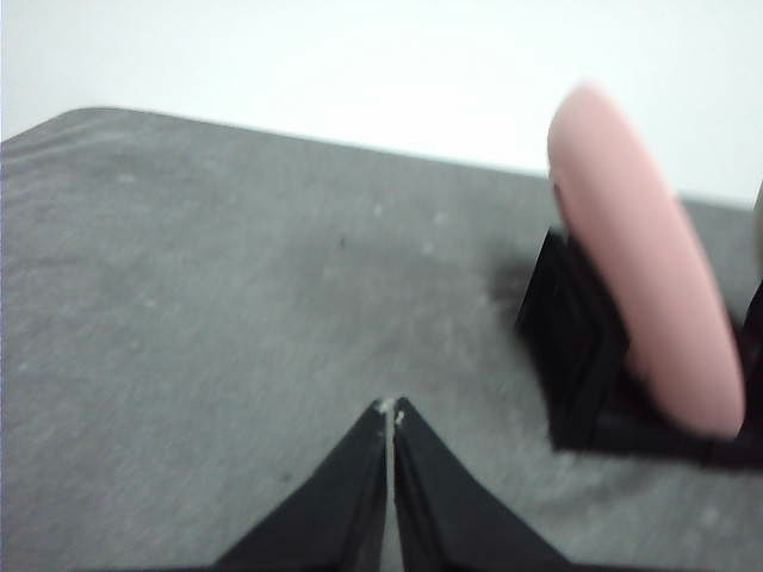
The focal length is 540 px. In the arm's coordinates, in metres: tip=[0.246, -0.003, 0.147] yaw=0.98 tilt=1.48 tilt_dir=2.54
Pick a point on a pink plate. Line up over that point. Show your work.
Pink plate: at (651, 274)
Spot straight below the gripper: below the image
Gap right in the image: about 0.105 m
Gap up in the image: about 0.104 m
Image right, in the arm's axes = (cos(yaw), sin(yaw)) = (cos(0.98), sin(0.98)) = (0.557, 0.830)
Image up, in the arm's axes = (-sin(yaw), cos(yaw)) = (-0.830, 0.557)
Move = gap right * image right + gap up * image up = 0.105 * (0.557, 0.830) + 0.104 * (-0.830, 0.557) = (-0.028, 0.145) m
Target = tip + move = (0.246, -0.003) + (-0.028, 0.145) = (0.218, 0.142) m
Distance to move = sqrt((-0.028)^2 + 0.145^2) = 0.148 m
Lined up already (within 0.02 m)? 0.148 >= 0.02, so no
